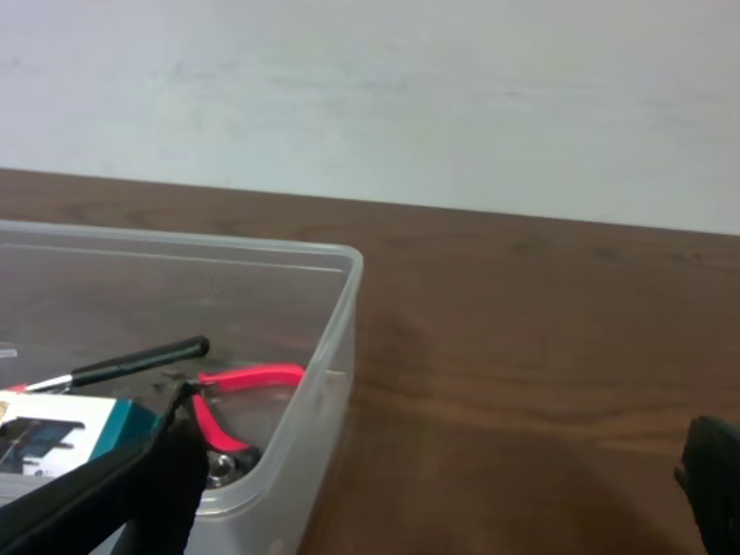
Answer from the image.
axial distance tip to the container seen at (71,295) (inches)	9
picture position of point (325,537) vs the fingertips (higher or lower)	lower
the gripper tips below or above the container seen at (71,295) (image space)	below
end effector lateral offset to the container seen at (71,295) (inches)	left 10
